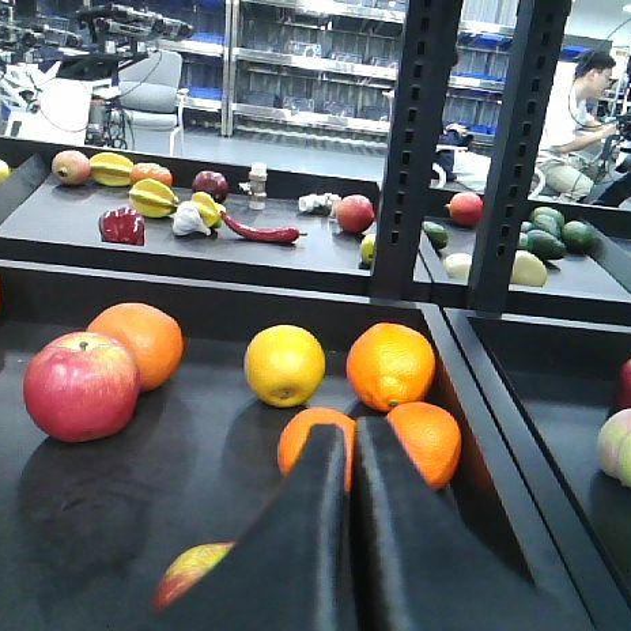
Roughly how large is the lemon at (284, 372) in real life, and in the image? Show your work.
Actual size ≈ 8.3 cm
Edge pixels: (284, 325), (284, 407)
Apparent size = 407 - 325 = 82 px
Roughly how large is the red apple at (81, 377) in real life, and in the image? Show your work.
Actual size ≈ 9.6 cm
Edge pixels: (81, 332), (81, 441)
Apparent size = 441 - 332 = 109 px
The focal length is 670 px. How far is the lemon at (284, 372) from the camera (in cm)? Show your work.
Depth = focal length * actual size / apparent size = 670 * 8.3 / 82 = 67.8 cm
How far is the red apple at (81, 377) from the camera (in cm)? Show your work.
Depth = focal length * actual size / apparent size = 670 * 9.6 / 109 = 59.0 cm
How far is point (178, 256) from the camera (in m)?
0.908
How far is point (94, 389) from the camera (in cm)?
56.5
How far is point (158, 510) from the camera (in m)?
0.528
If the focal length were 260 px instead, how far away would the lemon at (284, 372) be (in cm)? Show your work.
Depth = focal length * actual size / apparent size = 260 * 8.3 / 82 = 26.3 cm
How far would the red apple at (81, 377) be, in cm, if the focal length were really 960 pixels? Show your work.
Depth = focal length * actual size / apparent size = 960 * 9.6 / 109 = 84.6 cm
